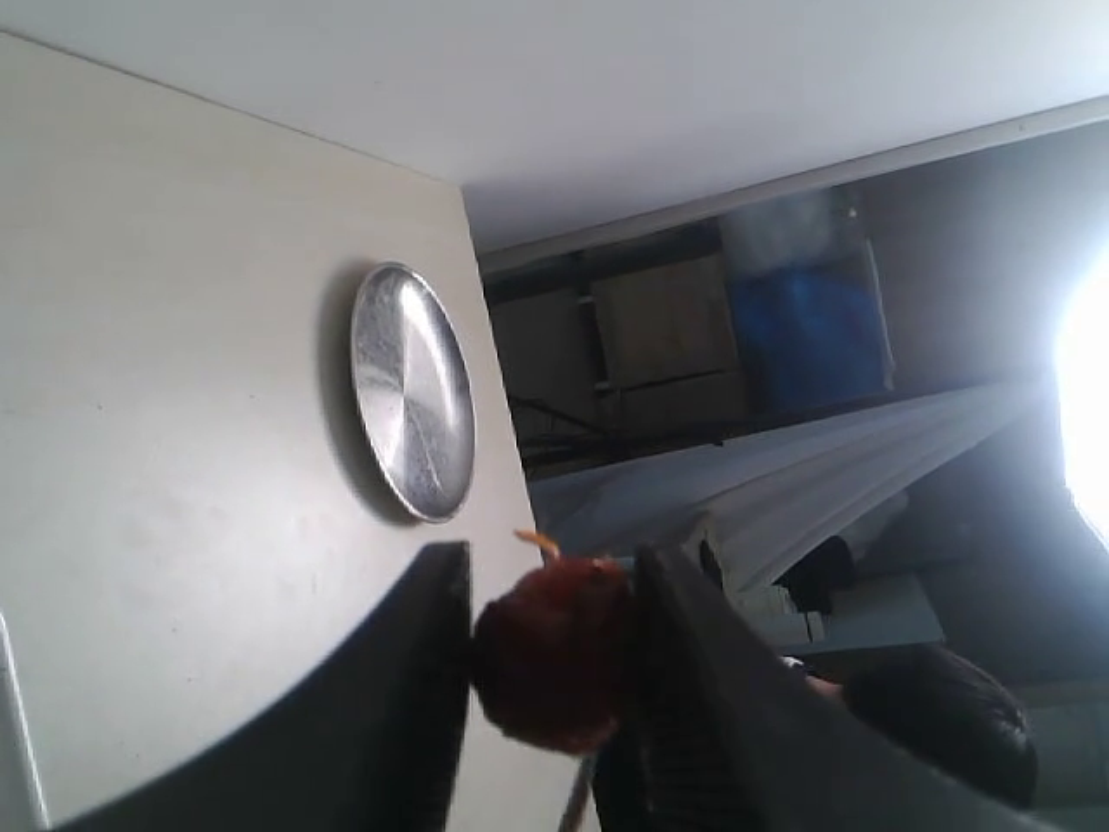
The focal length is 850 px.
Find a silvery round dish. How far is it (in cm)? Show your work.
Pixel: (406, 356)
Endpoints: (390, 264), (436, 520)
Span in the image = sqrt((436 - 390)^2 + (520 - 264)^2) = 260 px
Physical span: about 20.3 cm
Depth = focal length * physical span / span in the image = 850 * 20.3 / 260 = 66.4 cm
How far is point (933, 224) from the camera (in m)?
3.419
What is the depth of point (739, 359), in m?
3.538
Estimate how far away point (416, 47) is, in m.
0.508
